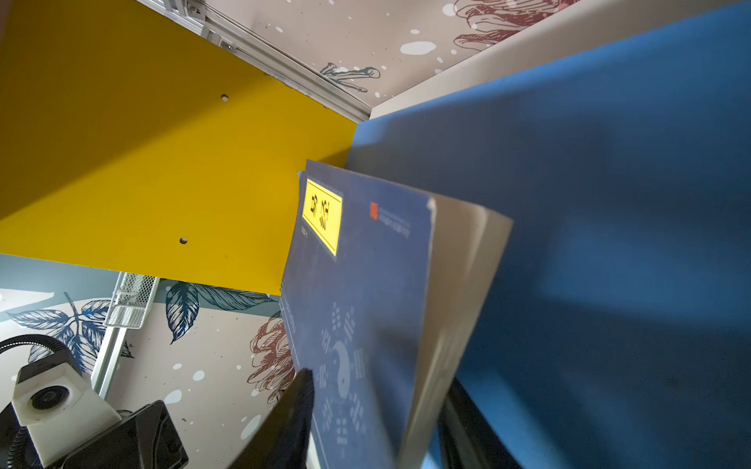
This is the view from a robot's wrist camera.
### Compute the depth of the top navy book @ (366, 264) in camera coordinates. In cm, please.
11.6 centimetres

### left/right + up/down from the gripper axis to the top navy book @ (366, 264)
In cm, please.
left by 0.2 centimetres, up by 2.3 centimetres

